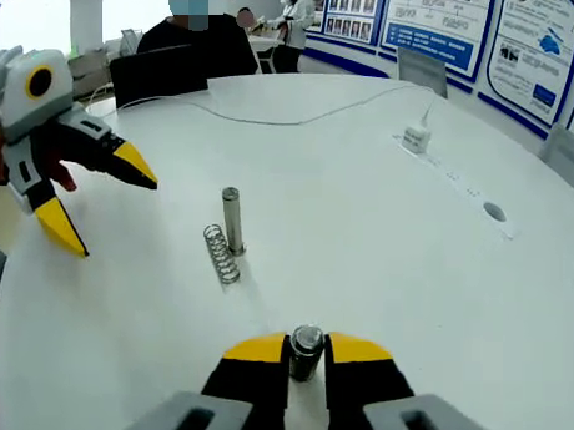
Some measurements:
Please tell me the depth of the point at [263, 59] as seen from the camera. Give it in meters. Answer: about 1.994 meters
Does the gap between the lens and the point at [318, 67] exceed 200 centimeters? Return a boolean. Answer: true
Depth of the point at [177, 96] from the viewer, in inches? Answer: about 20.1 inches
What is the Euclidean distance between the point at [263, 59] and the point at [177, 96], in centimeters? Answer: about 184.0 centimeters
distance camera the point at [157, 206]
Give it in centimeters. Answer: about 24.0 centimeters
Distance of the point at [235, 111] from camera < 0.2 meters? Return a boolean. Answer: false
